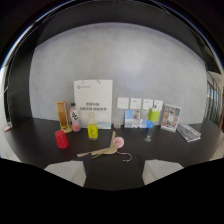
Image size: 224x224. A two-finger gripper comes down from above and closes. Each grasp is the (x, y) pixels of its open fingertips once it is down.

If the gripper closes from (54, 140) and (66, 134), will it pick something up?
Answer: Yes

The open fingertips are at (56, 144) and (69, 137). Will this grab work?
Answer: No

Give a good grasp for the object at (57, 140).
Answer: [[54, 139], [67, 135]]

